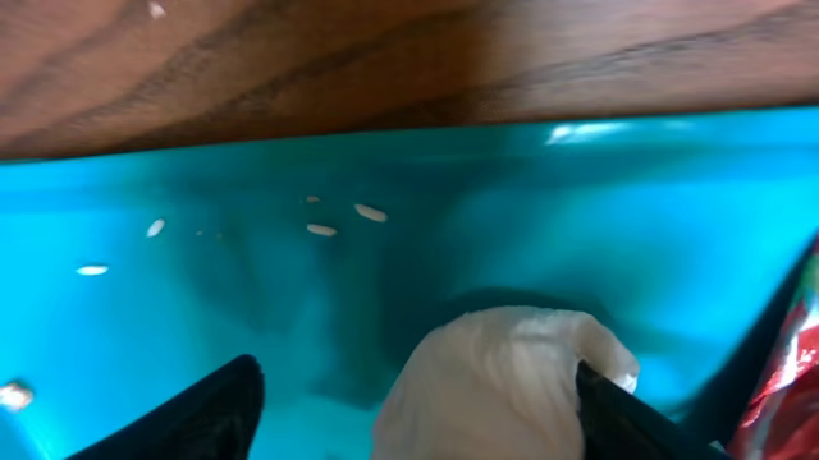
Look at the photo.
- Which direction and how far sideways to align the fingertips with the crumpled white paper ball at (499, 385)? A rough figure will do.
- right by 2 cm
